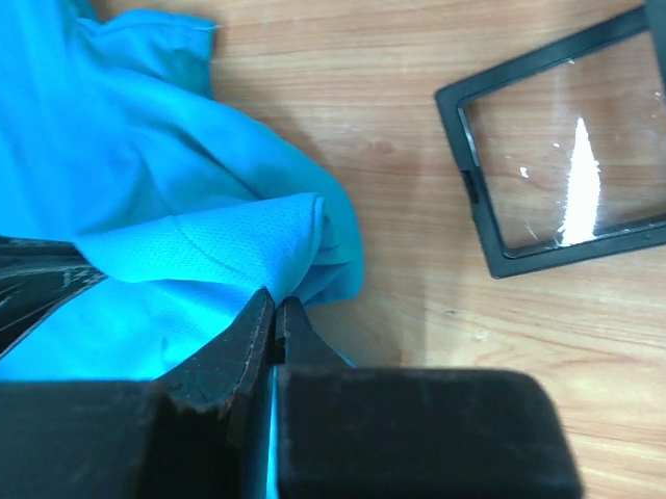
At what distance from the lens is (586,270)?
6.44 inches

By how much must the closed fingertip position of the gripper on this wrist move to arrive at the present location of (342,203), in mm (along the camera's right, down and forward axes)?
(22, -36, 32)

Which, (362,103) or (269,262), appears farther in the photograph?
(362,103)

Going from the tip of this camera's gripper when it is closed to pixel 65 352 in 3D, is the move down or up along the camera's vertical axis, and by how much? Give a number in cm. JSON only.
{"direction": "down", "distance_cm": 5.1}

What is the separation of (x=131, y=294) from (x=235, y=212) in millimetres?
130

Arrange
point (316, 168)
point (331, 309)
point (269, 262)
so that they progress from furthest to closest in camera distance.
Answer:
point (331, 309)
point (316, 168)
point (269, 262)

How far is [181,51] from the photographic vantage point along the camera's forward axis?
180mm

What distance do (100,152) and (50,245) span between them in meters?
0.054

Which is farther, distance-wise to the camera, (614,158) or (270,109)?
(270,109)

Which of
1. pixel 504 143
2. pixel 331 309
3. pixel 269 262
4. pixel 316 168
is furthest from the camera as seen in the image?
pixel 331 309

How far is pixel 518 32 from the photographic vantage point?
14.8cm

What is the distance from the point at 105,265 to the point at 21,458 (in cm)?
15.2

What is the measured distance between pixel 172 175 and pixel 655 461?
0.717 ft

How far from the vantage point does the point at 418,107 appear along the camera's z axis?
0.540 feet

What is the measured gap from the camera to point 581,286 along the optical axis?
0.166 m

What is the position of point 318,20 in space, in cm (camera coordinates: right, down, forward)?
(-0.6, -8.6, 16.6)

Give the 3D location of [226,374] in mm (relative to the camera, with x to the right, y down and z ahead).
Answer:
(-19, 23, 79)

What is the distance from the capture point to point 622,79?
0.469ft

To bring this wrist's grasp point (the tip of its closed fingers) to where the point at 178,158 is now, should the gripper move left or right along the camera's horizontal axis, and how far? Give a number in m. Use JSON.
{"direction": "left", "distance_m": 0.047}

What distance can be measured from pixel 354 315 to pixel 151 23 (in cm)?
15.1

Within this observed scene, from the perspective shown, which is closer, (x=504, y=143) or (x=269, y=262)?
(x=269, y=262)

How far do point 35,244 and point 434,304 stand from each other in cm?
16.9

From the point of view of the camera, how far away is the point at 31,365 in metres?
0.288

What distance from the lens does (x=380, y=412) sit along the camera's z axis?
33mm

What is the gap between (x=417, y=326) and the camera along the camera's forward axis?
19.1cm

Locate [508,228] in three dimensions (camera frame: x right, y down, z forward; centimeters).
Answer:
(6.3, -0.8, 16.7)

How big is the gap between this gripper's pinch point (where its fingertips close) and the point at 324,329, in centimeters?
6.3
